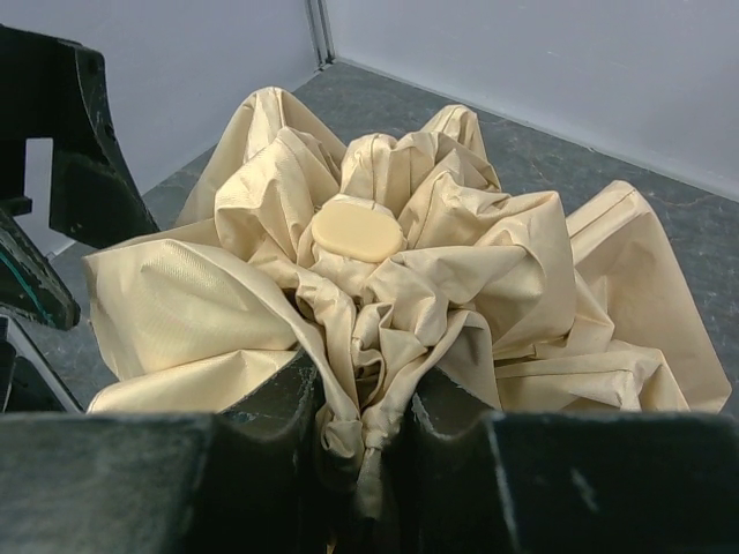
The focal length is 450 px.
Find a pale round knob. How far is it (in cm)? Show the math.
Pixel: (355, 231)
Opposite edges: (313, 220), (402, 244)
Apparent size = sqrt((402 - 313)^2 + (244 - 220)^2) = 92 px
True size ≈ 2.3 cm
Distance = focal length * true size / apparent size = 450 * 2.3 / 92 = 11.2 cm
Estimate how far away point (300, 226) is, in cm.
12.0
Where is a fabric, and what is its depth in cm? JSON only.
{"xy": [547, 311], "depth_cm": 11.9}
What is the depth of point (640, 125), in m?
0.62
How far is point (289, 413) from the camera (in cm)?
7.8
